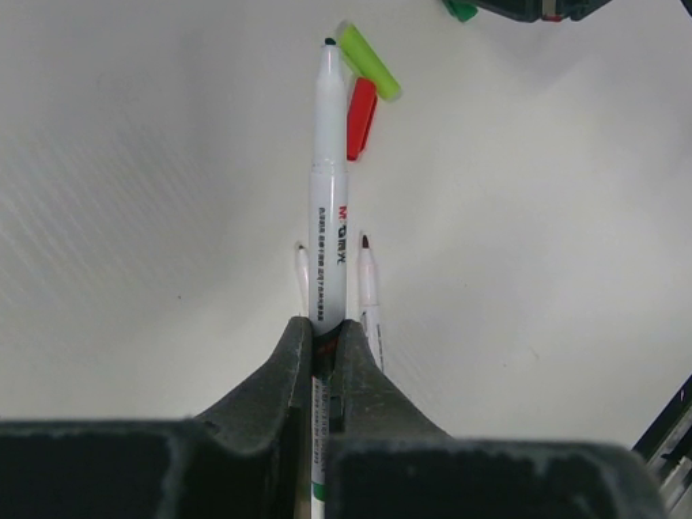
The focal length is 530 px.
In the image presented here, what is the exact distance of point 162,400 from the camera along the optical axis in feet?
0.769

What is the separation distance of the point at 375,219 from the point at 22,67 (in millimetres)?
172

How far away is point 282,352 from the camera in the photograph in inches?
4.53

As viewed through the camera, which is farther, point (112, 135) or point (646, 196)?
point (646, 196)

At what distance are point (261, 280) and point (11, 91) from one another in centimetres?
13.2

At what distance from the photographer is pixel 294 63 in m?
0.269

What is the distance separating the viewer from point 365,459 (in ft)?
0.106

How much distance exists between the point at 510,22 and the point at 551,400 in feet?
0.749

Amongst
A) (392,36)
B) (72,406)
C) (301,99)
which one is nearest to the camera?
(72,406)

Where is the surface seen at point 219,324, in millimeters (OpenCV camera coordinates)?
(-58, 30, 246)

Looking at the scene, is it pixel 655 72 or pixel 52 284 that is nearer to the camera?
pixel 52 284

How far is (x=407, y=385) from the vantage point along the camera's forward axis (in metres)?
0.278

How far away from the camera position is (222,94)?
255 mm

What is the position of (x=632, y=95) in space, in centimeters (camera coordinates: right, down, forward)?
(19.3, -11.0, 35.4)

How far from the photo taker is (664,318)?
1.148ft

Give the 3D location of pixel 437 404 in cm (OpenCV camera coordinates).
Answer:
(4.9, 7.8, 28.3)

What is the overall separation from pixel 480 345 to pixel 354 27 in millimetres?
183

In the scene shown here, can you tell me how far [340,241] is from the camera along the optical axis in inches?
5.25

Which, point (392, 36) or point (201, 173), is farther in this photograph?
point (392, 36)

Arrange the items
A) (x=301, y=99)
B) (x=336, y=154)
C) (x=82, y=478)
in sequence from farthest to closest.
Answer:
(x=301, y=99), (x=336, y=154), (x=82, y=478)

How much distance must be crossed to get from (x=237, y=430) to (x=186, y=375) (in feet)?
0.575

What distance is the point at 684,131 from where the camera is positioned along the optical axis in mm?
370

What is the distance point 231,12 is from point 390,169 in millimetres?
110
